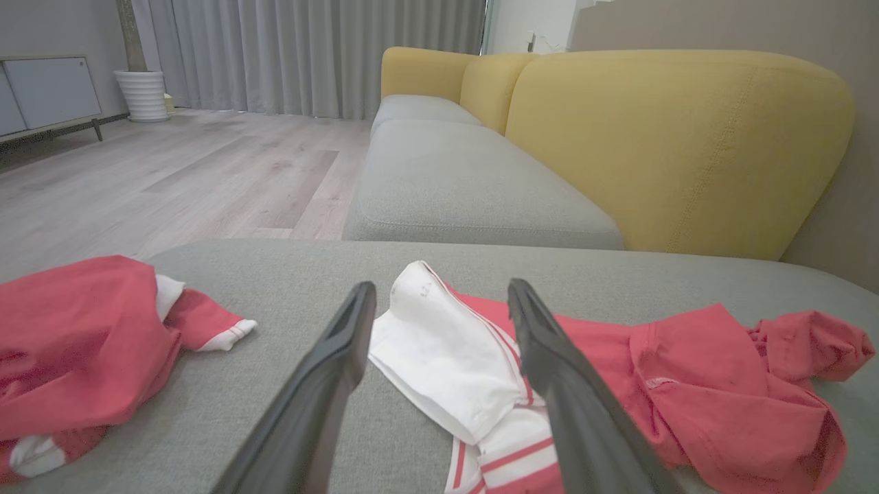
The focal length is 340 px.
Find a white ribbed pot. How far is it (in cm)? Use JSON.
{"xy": [141, 84], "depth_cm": 246.2}
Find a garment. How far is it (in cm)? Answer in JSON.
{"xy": [101, 316], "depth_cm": 20.0}
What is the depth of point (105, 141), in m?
2.019
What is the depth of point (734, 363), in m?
0.232
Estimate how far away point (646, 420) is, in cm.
20.8
